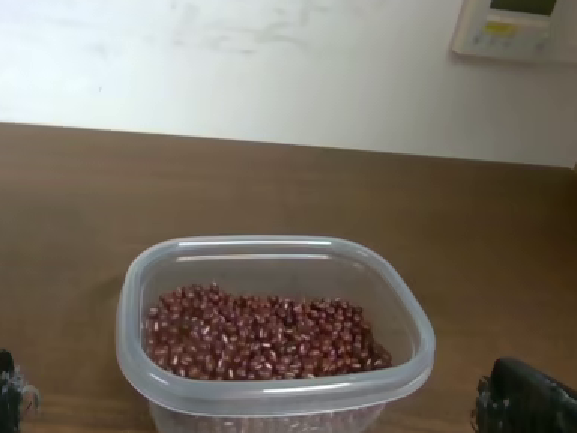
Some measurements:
the surface at x=283, y=363 z distance from camera (millimetres): 265
estimated depth of the surface at x=83, y=149 (millimetres): 538
depth at the surface at x=158, y=351 (millimetres): 255
the surface at x=116, y=376 depth from viewpoint (millimetres): 291
the surface at x=274, y=280 camera depth (millimetres): 317
